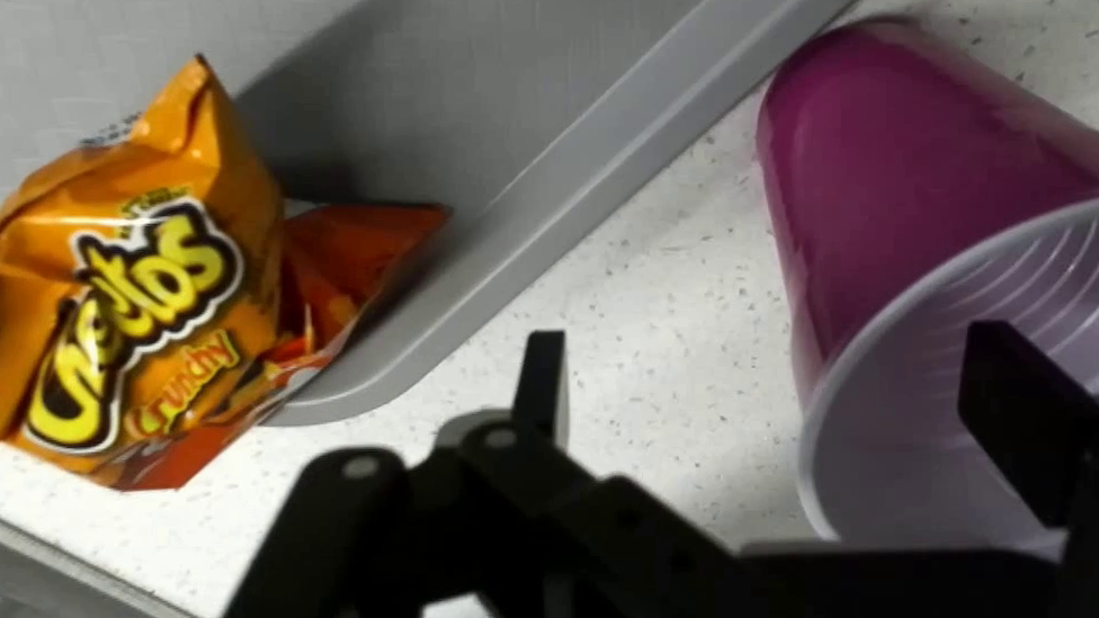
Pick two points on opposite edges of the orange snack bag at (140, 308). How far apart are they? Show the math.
True size ≈ 7.8 cm
Endpoints: (16, 190), (259, 421)
Size in pixels = √((259 − 16)² + (421 − 190)²) = 335 px
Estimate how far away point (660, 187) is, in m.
0.23
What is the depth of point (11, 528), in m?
0.29
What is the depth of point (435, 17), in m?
0.20
